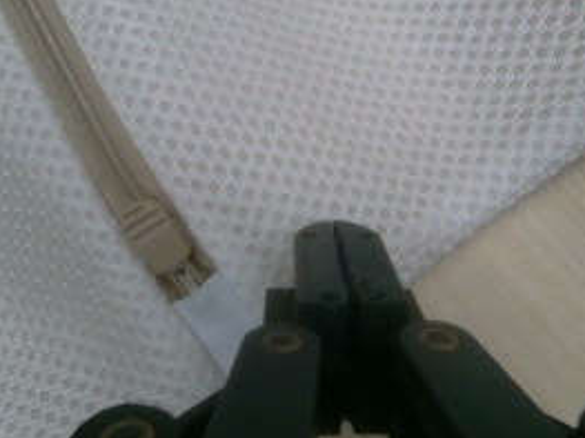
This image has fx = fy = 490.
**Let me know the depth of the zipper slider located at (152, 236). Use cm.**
10.3

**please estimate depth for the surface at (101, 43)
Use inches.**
4.7

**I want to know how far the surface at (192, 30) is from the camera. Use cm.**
10.6

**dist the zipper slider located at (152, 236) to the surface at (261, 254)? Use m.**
0.024

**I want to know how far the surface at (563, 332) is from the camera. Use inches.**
4.6

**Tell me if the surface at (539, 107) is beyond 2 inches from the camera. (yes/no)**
Yes

